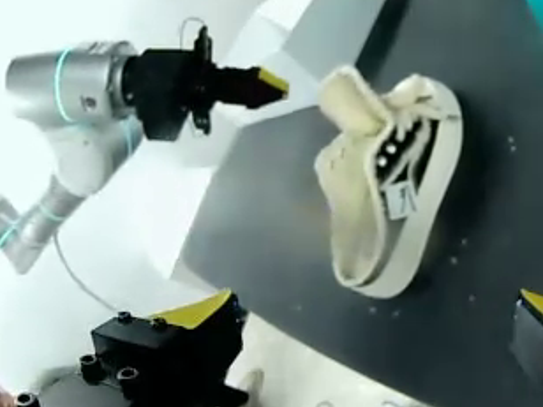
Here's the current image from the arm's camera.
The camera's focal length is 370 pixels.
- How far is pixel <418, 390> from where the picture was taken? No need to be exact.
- Roughly 29cm from the viewpoint.
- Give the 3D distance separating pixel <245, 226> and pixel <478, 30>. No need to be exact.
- Looks like 51cm.
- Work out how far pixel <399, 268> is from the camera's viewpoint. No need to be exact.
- About 33cm.
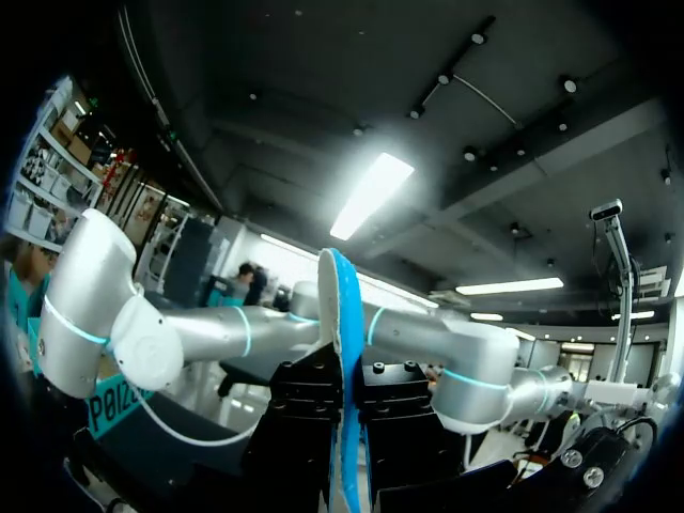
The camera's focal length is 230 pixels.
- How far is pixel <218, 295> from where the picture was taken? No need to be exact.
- Roughly 181cm from the viewpoint.
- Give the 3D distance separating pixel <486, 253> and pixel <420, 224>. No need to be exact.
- Looks like 131cm.
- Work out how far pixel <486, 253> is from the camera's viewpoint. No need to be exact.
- About 302cm.
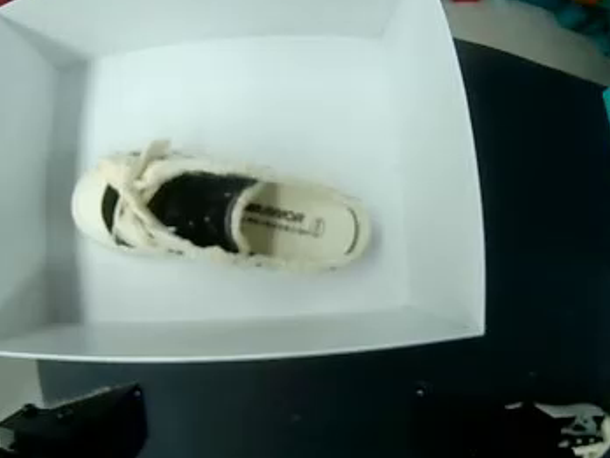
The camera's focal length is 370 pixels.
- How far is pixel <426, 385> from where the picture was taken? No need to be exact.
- Roughly 35cm from the viewpoint.
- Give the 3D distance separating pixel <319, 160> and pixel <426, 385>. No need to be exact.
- Looks like 25cm.
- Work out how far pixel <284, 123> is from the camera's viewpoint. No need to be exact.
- About 35cm.
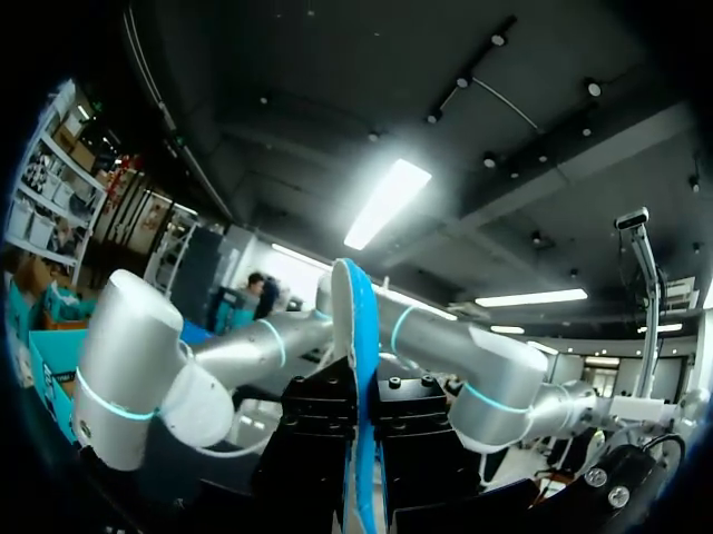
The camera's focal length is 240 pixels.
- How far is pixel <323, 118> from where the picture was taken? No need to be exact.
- Roughly 196cm from the viewpoint.
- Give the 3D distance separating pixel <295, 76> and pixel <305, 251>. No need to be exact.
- Looks like 308cm.
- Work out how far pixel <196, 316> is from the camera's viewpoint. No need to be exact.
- About 149cm.
